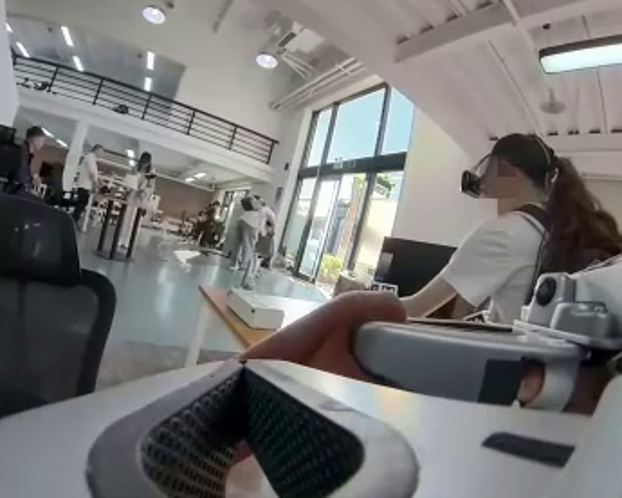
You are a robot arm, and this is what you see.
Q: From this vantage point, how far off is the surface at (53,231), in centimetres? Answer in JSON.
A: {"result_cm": 42.0}
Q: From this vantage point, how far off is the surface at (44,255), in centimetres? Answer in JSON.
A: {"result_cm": 40.2}
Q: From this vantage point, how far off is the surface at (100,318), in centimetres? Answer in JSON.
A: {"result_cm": 50.8}
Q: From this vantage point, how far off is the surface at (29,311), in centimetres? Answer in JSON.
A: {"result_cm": 36.4}
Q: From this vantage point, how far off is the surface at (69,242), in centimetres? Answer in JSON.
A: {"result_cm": 45.5}
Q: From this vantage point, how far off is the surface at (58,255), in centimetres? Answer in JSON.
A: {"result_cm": 43.0}
